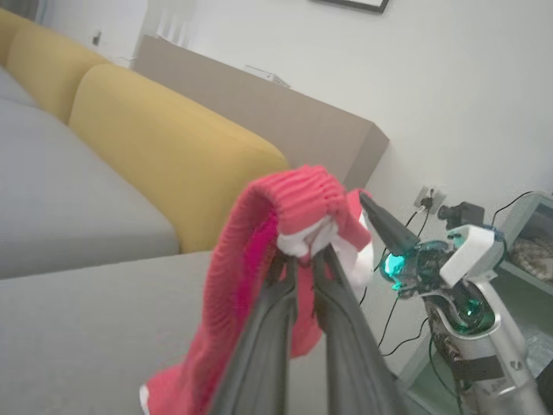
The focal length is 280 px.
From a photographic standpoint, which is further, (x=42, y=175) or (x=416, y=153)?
(x=416, y=153)

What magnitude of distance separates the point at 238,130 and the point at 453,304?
84.6 centimetres

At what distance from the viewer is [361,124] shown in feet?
3.021

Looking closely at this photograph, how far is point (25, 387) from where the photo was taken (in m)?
0.294

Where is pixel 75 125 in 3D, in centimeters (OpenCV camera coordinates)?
(-100.4, -41.2, 149.8)

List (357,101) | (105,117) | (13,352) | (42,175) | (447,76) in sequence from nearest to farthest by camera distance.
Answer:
(13,352) < (42,175) < (447,76) < (357,101) < (105,117)

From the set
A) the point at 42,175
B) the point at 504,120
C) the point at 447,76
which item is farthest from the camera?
the point at 447,76

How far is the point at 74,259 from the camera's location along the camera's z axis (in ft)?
2.111

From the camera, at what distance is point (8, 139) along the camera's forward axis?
88.8 cm

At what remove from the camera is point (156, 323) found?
447mm

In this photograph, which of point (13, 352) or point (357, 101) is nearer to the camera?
point (13, 352)

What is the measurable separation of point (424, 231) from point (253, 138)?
685mm

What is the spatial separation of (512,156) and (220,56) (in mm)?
1478

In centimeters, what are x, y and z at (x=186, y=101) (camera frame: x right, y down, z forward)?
(-35.1, -41.5, 115.7)

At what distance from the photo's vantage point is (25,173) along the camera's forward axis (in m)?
0.753

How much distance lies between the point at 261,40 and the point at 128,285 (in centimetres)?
137.5

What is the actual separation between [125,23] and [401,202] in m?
2.140

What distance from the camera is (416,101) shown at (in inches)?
40.12

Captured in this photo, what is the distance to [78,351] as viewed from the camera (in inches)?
14.01

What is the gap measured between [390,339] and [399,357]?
7.6 cm

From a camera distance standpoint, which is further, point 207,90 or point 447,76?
point 207,90

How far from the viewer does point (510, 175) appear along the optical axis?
84.5 cm

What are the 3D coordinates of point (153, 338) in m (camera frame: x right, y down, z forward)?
(-0.180, 0.192, 0.419)
